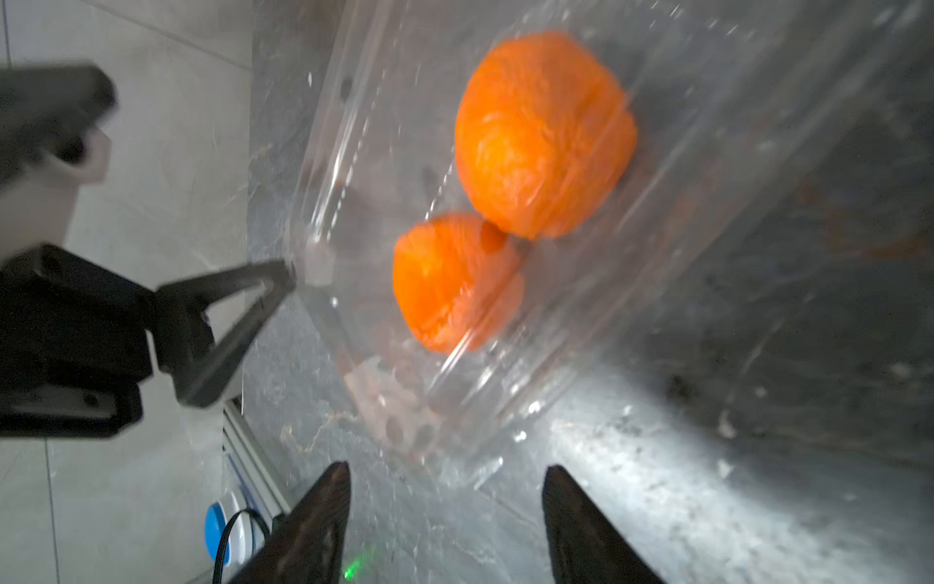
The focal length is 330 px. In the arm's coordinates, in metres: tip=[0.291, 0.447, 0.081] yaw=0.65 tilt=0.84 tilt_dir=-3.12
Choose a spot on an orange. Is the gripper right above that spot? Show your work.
Orange: at (546, 132)
Going straight down, the gripper lands at: (551, 416)
Offset right in the image ~ 0.018 m
Offset up in the image ~ 0.095 m
Image right, in the arm's axes = (cos(yaw), sin(yaw)) = (cos(0.65), sin(0.65)) = (0.796, 0.605)
Image up, in the arm's axes = (-sin(yaw), cos(yaw)) = (-0.605, 0.796)
Move = offset right * image right + offset up * image up = 0.018 * (0.796, 0.605) + 0.095 * (-0.605, 0.796) = (-0.043, 0.087) m
New position = tip + move = (0.291, 0.447) + (-0.043, 0.087) = (0.248, 0.534) m
Distance to move = sqrt((-0.043)**2 + 0.087**2) = 0.097 m
Lined up (within 0.02 m)? 0.097 >= 0.02, so no
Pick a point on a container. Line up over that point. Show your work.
Container: at (747, 82)
Going straight down, the gripper lands at: (551, 416)
Offset right in the image ~ 0.062 m
Offset up in the image ~ 0.110 m
Image right, in the arm's axes = (cos(yaw), sin(yaw)) = (cos(0.65), sin(0.65)) = (0.796, 0.605)
Image up, in the arm's axes = (-sin(yaw), cos(yaw)) = (-0.605, 0.796)
Move = offset right * image right + offset up * image up = 0.062 * (0.796, 0.605) + 0.110 * (-0.605, 0.796) = (-0.017, 0.125) m
New position = tip + move = (0.291, 0.447) + (-0.017, 0.125) = (0.274, 0.572) m
Distance to move = sqrt((-0.017)**2 + 0.125**2) = 0.126 m
Lined up to begin with (within 0.02 m)? 0.126 >= 0.02, so no
